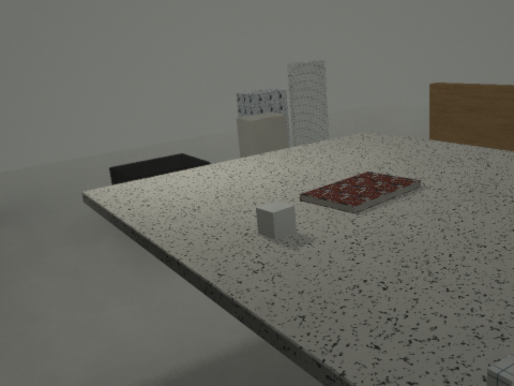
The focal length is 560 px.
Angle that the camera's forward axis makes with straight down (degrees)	74
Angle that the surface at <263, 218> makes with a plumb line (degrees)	0
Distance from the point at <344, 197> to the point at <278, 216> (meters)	0.21
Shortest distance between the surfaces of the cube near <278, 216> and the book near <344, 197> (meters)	0.13
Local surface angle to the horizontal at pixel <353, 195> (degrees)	0
